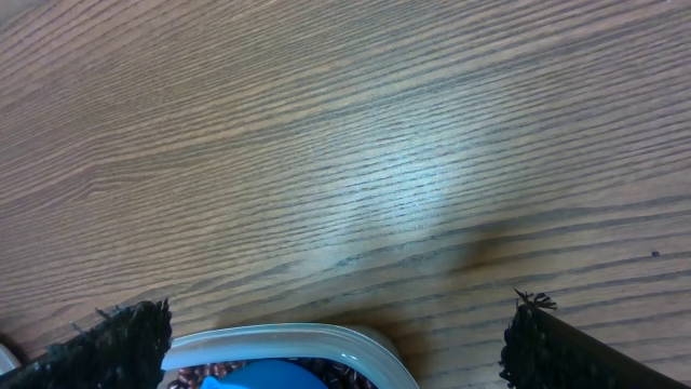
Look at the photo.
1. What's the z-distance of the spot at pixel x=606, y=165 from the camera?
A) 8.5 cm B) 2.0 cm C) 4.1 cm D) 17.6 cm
D
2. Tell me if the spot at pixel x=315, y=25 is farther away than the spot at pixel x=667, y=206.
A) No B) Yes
B
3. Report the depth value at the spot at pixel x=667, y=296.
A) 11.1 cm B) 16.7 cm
B
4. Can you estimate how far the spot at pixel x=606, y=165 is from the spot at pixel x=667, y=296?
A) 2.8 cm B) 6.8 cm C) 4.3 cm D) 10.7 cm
B
